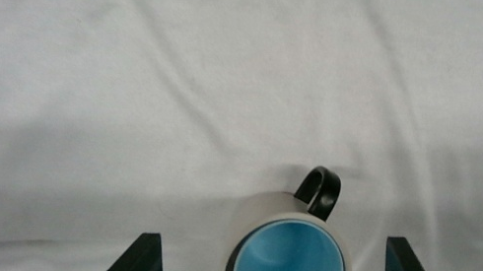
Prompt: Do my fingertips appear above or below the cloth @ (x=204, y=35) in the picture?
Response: below

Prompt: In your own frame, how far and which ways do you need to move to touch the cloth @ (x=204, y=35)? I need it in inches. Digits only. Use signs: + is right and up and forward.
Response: [-2.7, 4.3, 6.6]

